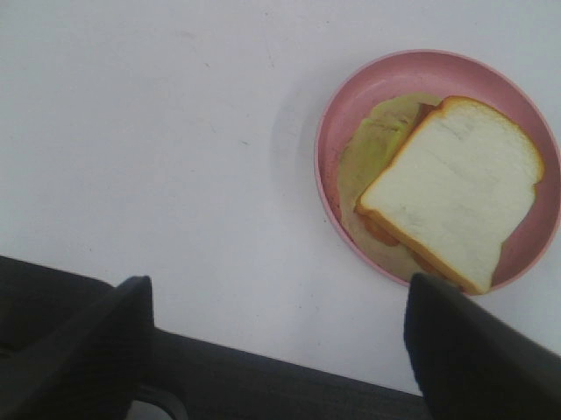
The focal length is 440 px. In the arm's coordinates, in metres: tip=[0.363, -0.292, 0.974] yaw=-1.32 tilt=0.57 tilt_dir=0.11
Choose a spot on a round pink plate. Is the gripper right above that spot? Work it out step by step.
Round pink plate: pixel (337, 131)
Where the gripper would land: (245, 288)
Gap right in the picture ~ 0.078 m
Gap up in the picture ~ 0.135 m
Picture right, in the arm's axes = (cos(yaw), sin(yaw)) = (cos(-1.32), sin(-1.32)) = (0.248, -0.969)
Picture up, in the arm's axes = (-sin(yaw), cos(yaw)) = (0.969, 0.248)
Move = gap right * picture right + gap up * picture up = 0.078 * (0.248, -0.969) + 0.135 * (0.969, 0.248) = (0.150, -0.042) m
Goal = tip + move = (0.363, -0.292) + (0.150, -0.042) = (0.513, -0.334) m
Distance to move = sqrt(0.150**2 + (-0.042)**2) = 0.156 m
Lined up (within 0.02 m)? 0.156 >= 0.02, so no
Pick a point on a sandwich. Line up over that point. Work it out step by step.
Sandwich: pixel (450, 201)
Where the gripper would land: (245, 288)
Gap right in the picture ~ 0.150 m
Gap up in the picture ~ 0.066 m
Picture right, in the arm's axes = (cos(yaw), sin(yaw)) = (cos(-1.32), sin(-1.32)) = (0.248, -0.969)
Picture up, in the arm's axes = (-sin(yaw), cos(yaw)) = (0.969, 0.248)
Move = gap right * picture right + gap up * picture up = 0.150 * (0.248, -0.969) + 0.066 * (0.969, 0.248) = (0.101, -0.129) m
Goal = tip + move = (0.363, -0.292) + (0.101, -0.129) = (0.464, -0.421) m
Distance to move = sqrt(0.101**2 + (-0.129)**2) = 0.164 m
Lined up already (within 0.02 m)? 0.164 >= 0.02, so no
